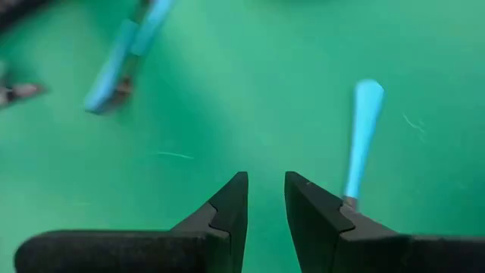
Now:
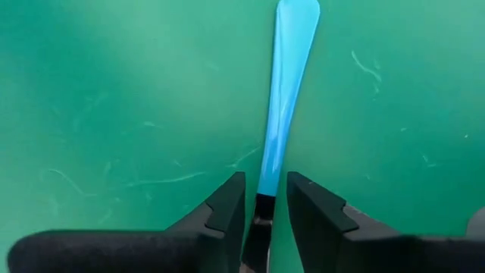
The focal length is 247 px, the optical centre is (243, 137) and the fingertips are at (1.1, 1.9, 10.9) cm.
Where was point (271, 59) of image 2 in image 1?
[350, 120]
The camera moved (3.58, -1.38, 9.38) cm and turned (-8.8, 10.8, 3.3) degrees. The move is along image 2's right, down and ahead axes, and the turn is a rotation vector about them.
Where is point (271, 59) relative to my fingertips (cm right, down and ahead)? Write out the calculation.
Same point in image 1: (350, 120)
Lens distortion: small
Corrected for the turn = (350, 120) rotated by (8.8, -10.8, -3.3) degrees = (298, 79)
Shift in x = 298 − 271 = 27 px
Pixels from centre = 298 − 243 = 55 px
Depth = (focal length × move right − pixels from centre × move ahead) / shift = (247 × 3.58 − 55 × 9.38) / 27 = (884.26 − 515.9) / 27 = 368.36 / 27 = 13.6 cm
Right of the camera = (x − centre x) × depth / focal length = (271 − 243) × 13.6 / 247 = 1.5 cm
Down from the camera = (y − centre y) × depth / focal length = (59 − 137) × 13.6 / 247 = -4.3 cm
Offset = (right, down, depth) − fingertips = (1.5, -4.3, 13.6) − (1.1, 1.9, 10.9) = (0.4, -6.2, 2.7) cm
Between the fingers? no
